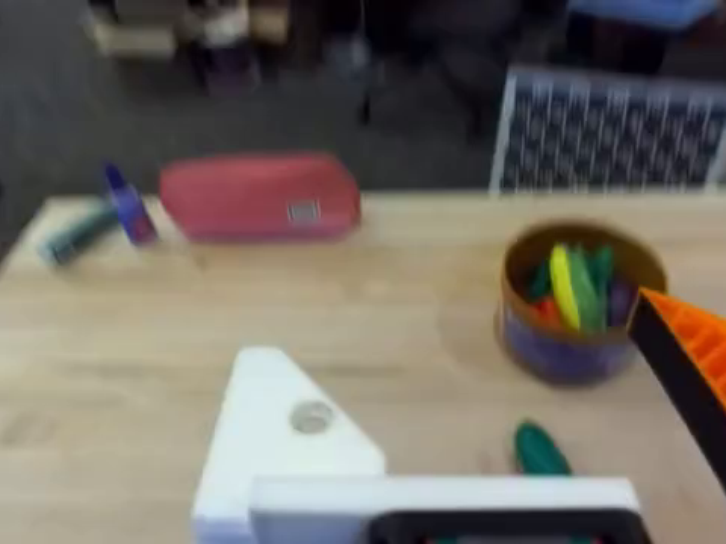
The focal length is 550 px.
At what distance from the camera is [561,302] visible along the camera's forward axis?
461 millimetres

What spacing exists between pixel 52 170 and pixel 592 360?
2771 mm

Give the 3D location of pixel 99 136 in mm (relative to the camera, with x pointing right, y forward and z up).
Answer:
(-1318, 2807, 677)

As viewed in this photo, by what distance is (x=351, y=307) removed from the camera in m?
0.59

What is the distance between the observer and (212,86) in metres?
3.12

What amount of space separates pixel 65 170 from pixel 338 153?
1.27 meters

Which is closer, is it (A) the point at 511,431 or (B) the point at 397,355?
(A) the point at 511,431

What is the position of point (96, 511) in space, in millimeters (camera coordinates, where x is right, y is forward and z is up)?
(-219, 457, -197)

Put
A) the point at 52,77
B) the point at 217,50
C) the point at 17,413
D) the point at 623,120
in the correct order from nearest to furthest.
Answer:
the point at 17,413 → the point at 623,120 → the point at 217,50 → the point at 52,77

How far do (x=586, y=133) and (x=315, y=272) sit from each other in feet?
4.15

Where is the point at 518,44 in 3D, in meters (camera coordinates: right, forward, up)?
(0.859, 3.035, 1.258)

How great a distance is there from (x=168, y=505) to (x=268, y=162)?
372mm

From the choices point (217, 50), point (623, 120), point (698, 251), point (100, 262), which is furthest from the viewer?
point (217, 50)

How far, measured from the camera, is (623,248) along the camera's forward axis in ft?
1.66

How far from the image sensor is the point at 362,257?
0.65m

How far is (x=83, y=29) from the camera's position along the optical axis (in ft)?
12.83

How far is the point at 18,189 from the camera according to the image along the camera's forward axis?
99.52 inches

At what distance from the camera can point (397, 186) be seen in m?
2.28

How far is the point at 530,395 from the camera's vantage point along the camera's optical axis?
500 mm

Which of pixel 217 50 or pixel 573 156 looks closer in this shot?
pixel 573 156

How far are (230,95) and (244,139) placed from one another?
1.650ft

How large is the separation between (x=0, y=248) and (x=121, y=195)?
1.95 meters

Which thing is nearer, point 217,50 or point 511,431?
point 511,431
